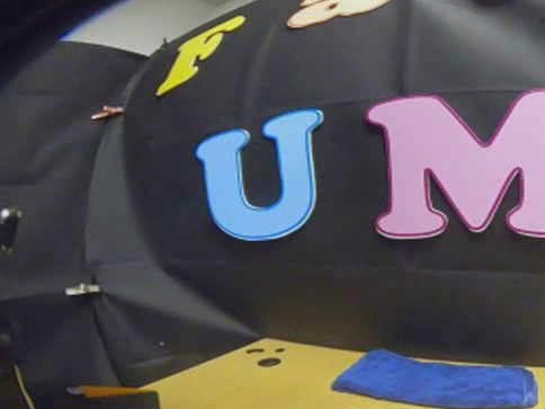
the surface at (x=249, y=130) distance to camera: 0.90 m
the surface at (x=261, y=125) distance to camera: 0.88 m
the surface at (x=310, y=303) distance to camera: 0.83 m
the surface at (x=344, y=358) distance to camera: 0.75 m
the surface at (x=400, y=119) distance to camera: 0.68 m
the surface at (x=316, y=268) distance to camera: 0.81 m
